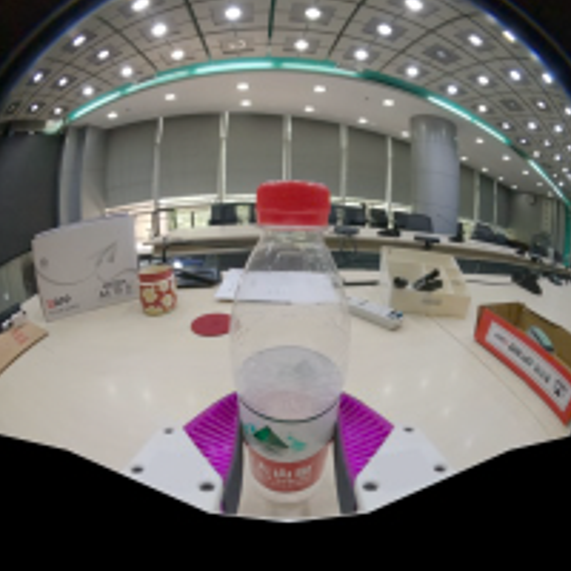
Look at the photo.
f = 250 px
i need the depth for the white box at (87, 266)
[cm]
Its depth is about 45.7 cm.

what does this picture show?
It shows a wide-angle wrist view of a purple-fingered gripper around a clear bottle, with boxes, a cup and papers on the table in a large meeting room.

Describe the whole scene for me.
A fisheye view of a meeting room shows a partly filled, red-capped plastic bottle between purple gripper fingers over a light tabletop. Around it are a white box, a red-patterned cup, a red disc, some papers, a pale open box with dark items inside and a red-edged cardboard box. Behind are more tables, dark chairs, grey window blinds and a ceiling full of small lights.

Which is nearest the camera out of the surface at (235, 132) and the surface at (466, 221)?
That's the surface at (235, 132).

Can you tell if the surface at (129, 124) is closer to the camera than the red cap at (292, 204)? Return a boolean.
false

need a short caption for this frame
A gripper at a clear plastic bottle with a red cap on a conference room table.

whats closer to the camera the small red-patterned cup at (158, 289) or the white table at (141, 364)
Closer: the white table

